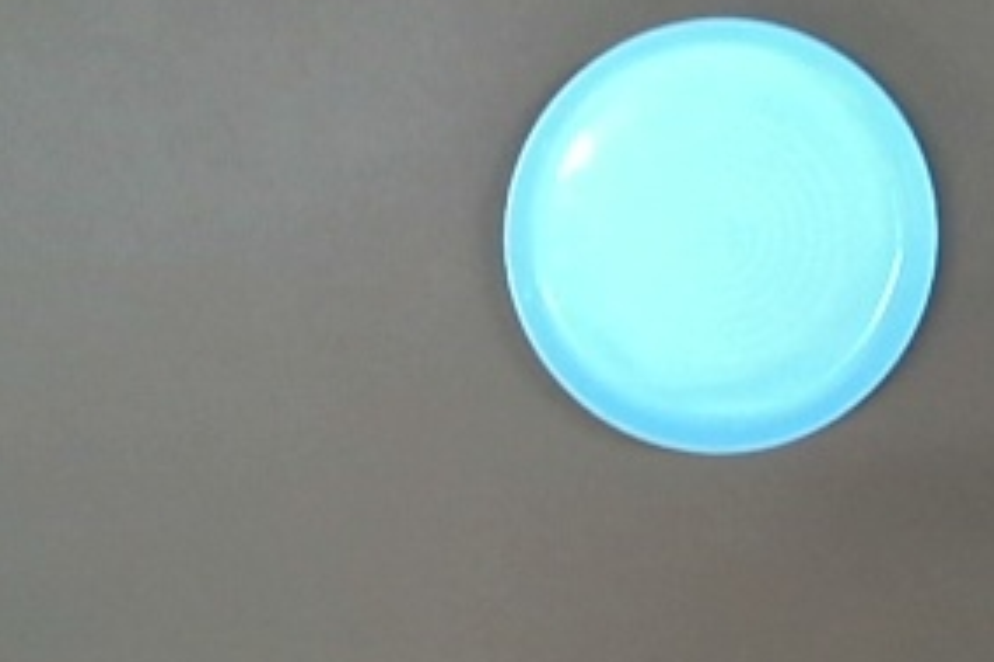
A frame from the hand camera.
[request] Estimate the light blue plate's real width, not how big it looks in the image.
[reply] 7.3in.
